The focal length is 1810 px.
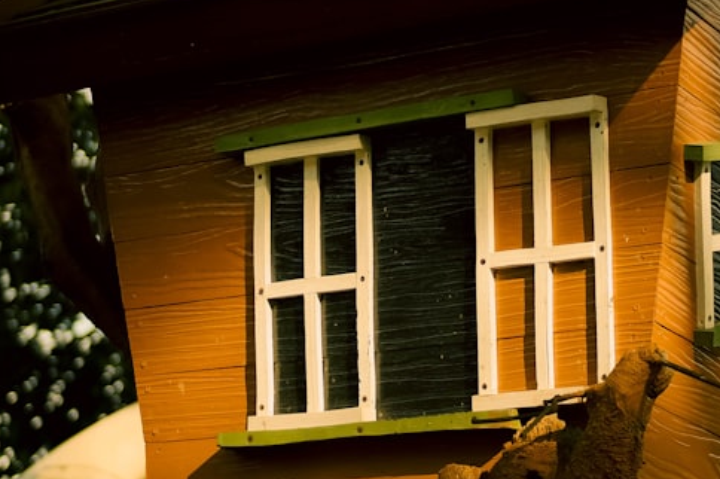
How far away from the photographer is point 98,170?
4.77 metres

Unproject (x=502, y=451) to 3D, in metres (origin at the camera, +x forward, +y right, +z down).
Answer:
(3.78, 0.30, 0.44)

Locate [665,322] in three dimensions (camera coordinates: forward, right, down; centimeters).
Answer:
(374, 64, 17)

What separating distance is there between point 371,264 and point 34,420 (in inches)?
246

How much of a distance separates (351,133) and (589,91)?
1.89ft

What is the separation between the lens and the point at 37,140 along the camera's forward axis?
17.7ft

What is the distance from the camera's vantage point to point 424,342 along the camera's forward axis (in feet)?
13.0

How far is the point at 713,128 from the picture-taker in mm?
3897

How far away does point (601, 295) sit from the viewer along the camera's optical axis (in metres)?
3.74

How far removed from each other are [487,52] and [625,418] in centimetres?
96

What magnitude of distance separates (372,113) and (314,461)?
797 mm

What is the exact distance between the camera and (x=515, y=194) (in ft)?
12.7

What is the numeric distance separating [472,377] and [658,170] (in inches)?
23.6

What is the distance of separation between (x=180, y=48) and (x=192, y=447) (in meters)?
0.94

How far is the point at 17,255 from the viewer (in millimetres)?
10005

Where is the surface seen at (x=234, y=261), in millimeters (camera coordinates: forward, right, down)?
(4279, -294, 50)

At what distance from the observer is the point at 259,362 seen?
4.18 m

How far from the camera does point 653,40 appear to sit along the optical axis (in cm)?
379
